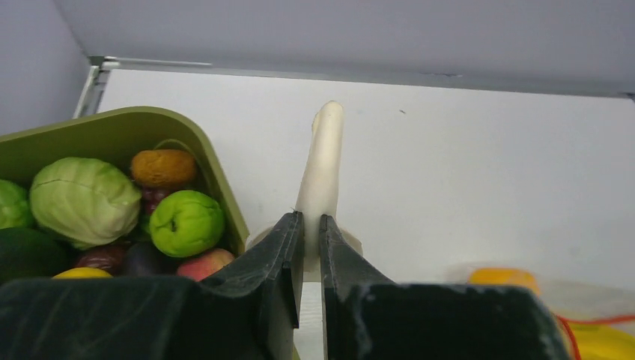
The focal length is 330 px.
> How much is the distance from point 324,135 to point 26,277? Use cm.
28.2
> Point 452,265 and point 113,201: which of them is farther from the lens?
point 452,265
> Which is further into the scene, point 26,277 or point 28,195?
point 28,195
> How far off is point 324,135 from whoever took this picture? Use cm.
15.1
